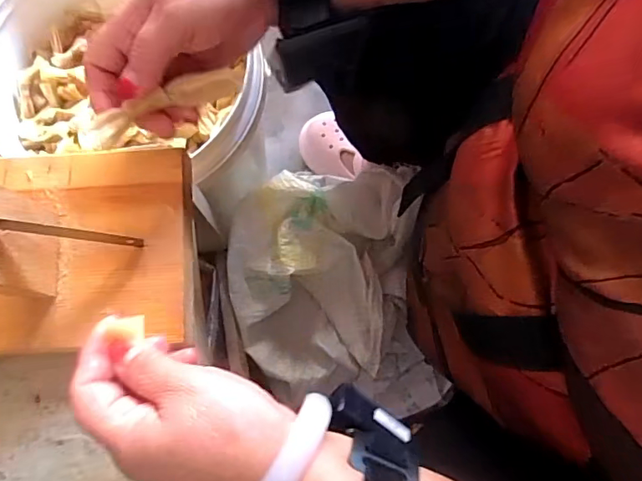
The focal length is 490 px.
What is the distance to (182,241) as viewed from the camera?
0.341 m

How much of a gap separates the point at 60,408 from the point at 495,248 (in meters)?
0.307

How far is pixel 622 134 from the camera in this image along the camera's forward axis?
0.203 meters

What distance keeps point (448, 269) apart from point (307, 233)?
26.7 centimetres

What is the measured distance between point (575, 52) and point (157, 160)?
0.868 feet

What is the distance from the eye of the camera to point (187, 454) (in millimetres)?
219

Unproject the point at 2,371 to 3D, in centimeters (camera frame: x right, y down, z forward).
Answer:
(-22.4, 9.2, 34.6)

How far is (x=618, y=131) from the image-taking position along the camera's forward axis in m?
0.204

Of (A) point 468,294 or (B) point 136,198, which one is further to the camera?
(B) point 136,198

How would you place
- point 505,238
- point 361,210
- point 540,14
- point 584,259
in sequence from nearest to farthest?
point 584,259 → point 540,14 → point 505,238 → point 361,210

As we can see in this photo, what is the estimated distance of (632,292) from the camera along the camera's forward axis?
20.4 centimetres

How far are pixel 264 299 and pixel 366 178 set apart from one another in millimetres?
196

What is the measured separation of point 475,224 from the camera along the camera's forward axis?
0.309 m

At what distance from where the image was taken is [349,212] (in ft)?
1.847

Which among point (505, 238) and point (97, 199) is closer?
point (505, 238)

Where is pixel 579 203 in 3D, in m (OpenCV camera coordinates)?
(0.117, -0.017, 0.224)

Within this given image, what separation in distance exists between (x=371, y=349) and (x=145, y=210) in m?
0.317

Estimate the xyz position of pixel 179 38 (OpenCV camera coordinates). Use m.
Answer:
(-0.083, -0.118, 0.288)

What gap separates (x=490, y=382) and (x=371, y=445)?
10.6 cm

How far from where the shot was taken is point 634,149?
198mm

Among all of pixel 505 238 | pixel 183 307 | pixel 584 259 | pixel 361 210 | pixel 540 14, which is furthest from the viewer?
pixel 361 210

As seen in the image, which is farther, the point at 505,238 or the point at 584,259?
the point at 505,238

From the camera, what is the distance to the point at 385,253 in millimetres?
575
